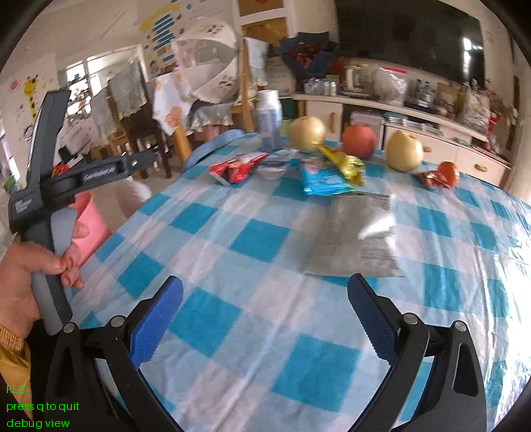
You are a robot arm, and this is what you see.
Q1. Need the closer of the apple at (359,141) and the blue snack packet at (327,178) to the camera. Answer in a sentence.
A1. The blue snack packet is the nearer one.

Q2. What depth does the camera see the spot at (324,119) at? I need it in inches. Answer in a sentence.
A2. It's 48.4 in away.

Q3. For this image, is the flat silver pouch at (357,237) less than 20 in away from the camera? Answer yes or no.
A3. yes

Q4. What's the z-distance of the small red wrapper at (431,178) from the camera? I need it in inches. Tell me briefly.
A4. 10.2 in, roughly.

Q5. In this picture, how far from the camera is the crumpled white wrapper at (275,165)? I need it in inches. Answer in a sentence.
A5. I'd estimate 13.2 in.

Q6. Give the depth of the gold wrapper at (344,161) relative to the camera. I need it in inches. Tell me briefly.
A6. 10.9 in, roughly.

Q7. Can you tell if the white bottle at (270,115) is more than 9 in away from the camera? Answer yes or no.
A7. yes

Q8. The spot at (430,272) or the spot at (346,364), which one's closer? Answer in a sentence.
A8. The closer one is the spot at (346,364).

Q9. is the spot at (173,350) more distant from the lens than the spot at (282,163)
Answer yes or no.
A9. no

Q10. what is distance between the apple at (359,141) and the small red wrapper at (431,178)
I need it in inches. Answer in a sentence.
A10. It's about 6.2 in.

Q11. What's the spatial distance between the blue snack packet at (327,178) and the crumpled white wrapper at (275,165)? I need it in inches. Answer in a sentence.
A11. It comes to 3.8 in.

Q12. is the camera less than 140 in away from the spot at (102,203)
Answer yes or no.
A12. yes

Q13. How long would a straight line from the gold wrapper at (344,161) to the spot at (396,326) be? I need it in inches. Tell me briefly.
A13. Best guess: 10.2 in.

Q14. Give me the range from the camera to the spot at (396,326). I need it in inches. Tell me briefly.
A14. 2.4 in from the camera.

